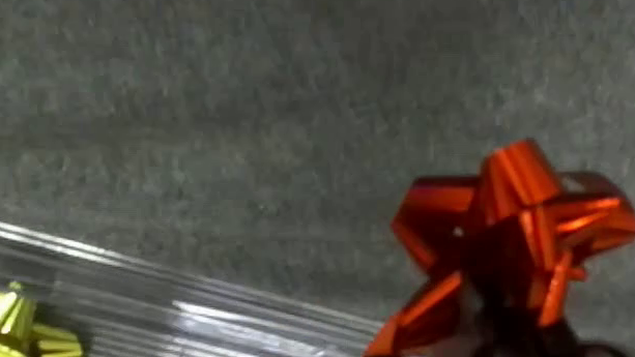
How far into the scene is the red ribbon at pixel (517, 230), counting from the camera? Roughly 14cm.
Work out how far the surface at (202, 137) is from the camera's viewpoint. I'd estimate 23cm.
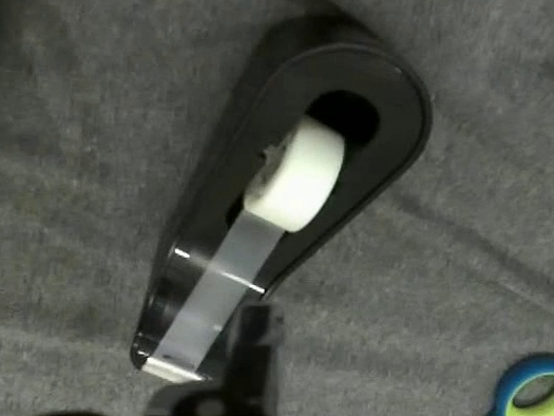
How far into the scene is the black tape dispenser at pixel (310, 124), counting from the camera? Roughly 29cm.
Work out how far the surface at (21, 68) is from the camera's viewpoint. I'd estimate 32cm.
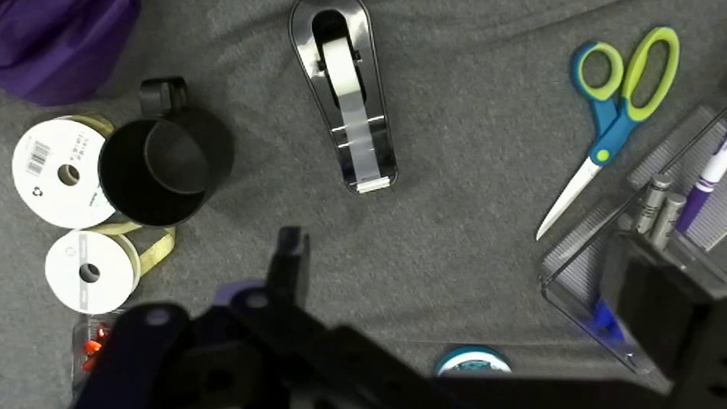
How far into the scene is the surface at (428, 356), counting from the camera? Roughly 56cm.
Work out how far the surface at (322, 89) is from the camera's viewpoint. I'd estimate 44cm.
